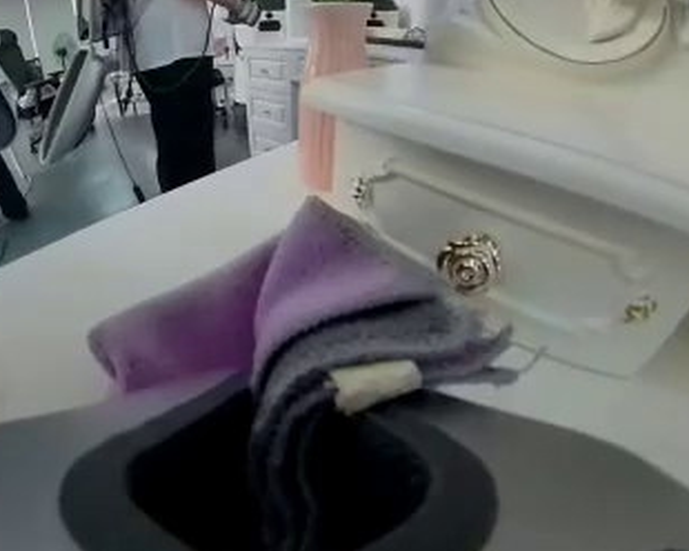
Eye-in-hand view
Q: Say whether the drawer knob at pixel (470, 263) sits closer to the lens than the spot at pixel (358, 29) does.
A) Yes
B) No
A: A
Q: Which object has the greater depth, the spot at pixel (358, 367) or the spot at pixel (370, 103)?
A) the spot at pixel (358, 367)
B) the spot at pixel (370, 103)
A: B
Q: Estimate the distance from the camera to the spot at pixel (210, 212).
A) 100 cm
B) 46 cm
C) 21 cm
A: C
Q: From where the camera sits, does the spot at pixel (114, 156) lie nearer than the spot at pixel (521, 203)?
A) Yes
B) No
A: B
Q: Give me the range from the camera to the spot at pixel (345, 41).
A) 18 cm
B) 25 cm
C) 36 cm
A: A
